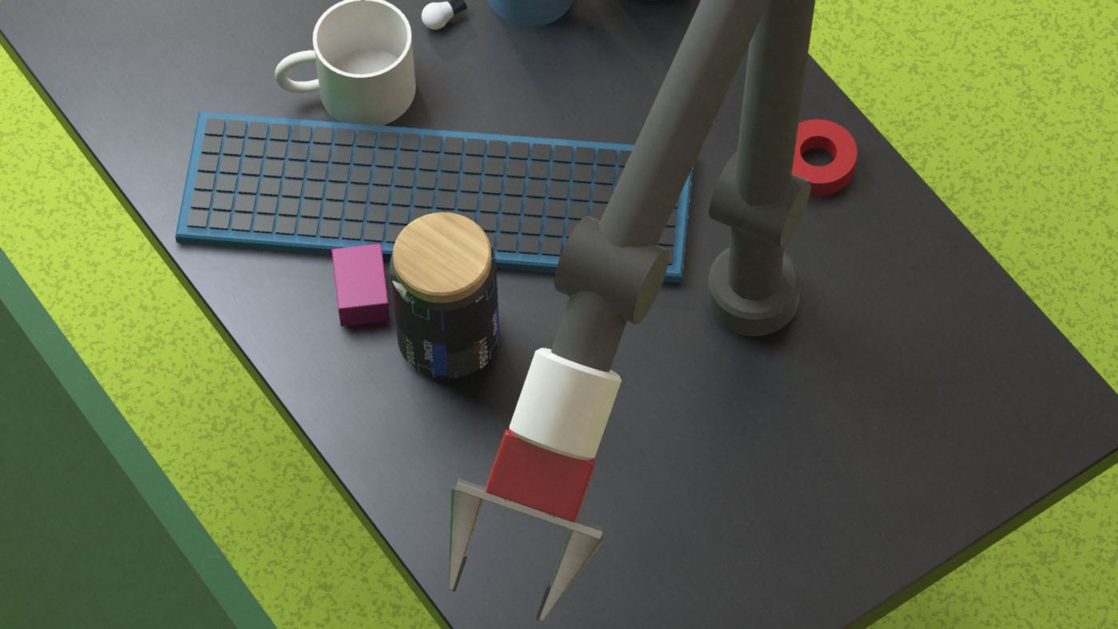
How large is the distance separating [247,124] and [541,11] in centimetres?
28.0

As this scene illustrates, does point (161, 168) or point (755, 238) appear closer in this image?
point (755, 238)

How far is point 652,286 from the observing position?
2418 millimetres

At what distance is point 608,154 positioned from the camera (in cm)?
291.3

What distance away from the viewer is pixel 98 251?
3617mm

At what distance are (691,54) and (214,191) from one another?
64.9cm

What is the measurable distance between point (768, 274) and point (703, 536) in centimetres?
22.4

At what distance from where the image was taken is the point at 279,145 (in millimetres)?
2922

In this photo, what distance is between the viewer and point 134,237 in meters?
3.63

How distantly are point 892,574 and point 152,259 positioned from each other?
3.826 ft

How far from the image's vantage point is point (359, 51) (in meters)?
2.99

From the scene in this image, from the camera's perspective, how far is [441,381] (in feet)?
9.25

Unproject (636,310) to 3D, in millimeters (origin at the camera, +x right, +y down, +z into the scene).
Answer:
(55, -3, 2401)

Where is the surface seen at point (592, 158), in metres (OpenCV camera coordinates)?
(0.029, -0.135, 2.911)

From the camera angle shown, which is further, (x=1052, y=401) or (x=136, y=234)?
(x=136, y=234)

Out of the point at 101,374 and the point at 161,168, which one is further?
the point at 101,374

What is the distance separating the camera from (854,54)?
3738mm
